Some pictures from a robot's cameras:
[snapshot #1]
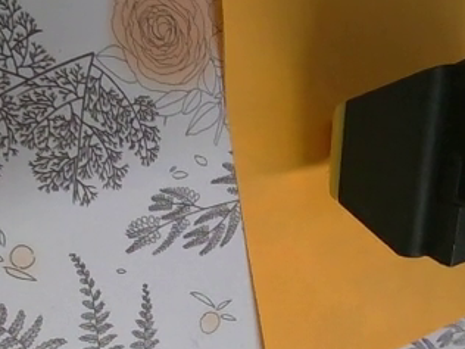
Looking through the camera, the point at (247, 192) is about 22 cm away.
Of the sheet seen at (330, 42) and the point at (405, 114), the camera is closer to the point at (405, 114).
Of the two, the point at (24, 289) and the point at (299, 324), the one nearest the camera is the point at (24, 289).
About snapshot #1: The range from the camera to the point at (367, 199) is 21 cm.
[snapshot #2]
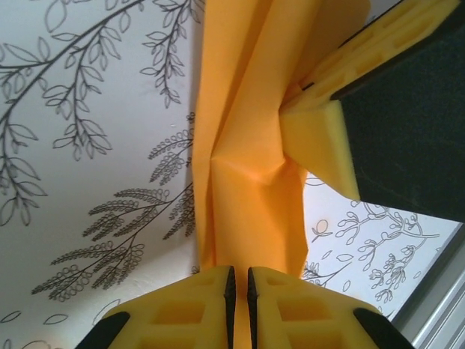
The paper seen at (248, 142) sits 10 cm from the camera.
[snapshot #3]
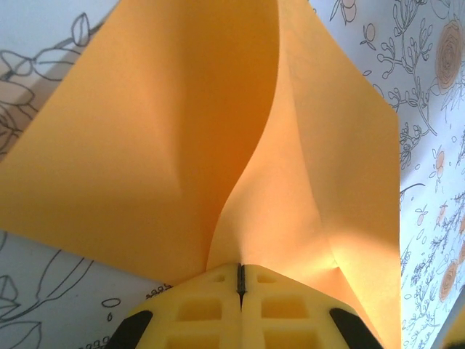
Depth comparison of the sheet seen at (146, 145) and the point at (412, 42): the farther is the point at (412, 42).
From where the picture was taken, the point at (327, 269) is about 13 cm away.
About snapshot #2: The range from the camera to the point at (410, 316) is 20 cm.
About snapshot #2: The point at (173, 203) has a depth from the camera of 10 cm.
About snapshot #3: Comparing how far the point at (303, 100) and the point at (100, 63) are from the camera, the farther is the point at (303, 100).
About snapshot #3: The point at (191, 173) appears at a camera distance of 8 cm.
